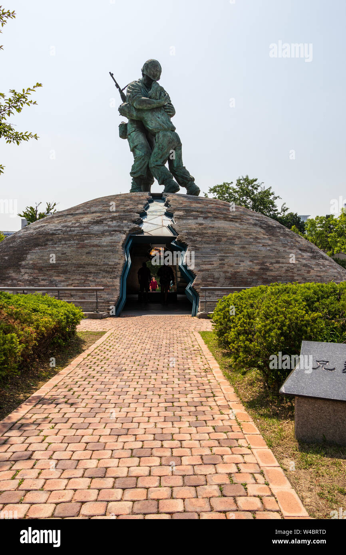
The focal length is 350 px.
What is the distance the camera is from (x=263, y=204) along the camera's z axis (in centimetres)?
4056

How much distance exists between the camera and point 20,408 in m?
4.63

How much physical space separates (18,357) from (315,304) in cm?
482

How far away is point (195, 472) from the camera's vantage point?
3211 mm

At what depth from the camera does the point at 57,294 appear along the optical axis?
1326 cm

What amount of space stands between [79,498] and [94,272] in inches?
460

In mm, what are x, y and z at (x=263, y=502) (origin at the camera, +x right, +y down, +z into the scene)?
(731, 1813, 2785)

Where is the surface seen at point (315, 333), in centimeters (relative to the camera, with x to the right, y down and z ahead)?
(201, 79, 488)

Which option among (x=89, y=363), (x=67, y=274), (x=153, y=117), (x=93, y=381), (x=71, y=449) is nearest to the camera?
(x=71, y=449)

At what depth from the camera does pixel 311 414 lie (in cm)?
373

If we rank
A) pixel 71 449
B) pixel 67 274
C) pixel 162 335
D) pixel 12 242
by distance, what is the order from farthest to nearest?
1. pixel 12 242
2. pixel 67 274
3. pixel 162 335
4. pixel 71 449

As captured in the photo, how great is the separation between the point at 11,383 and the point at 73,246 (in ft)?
34.8

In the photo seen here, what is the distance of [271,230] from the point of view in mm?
18359

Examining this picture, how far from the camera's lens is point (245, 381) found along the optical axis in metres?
5.73

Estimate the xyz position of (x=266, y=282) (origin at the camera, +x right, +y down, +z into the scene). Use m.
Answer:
(3.83, 0.20, 14.21)

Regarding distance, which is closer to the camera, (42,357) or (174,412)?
(174,412)

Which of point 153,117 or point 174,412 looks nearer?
point 174,412

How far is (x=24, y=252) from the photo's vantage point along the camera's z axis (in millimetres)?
15867

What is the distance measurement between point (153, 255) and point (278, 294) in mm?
21036

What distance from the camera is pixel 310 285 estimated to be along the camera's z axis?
6.99 metres

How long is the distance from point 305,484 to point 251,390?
231cm

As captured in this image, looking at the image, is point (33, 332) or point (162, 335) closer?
point (33, 332)

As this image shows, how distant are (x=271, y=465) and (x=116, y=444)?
1600 millimetres
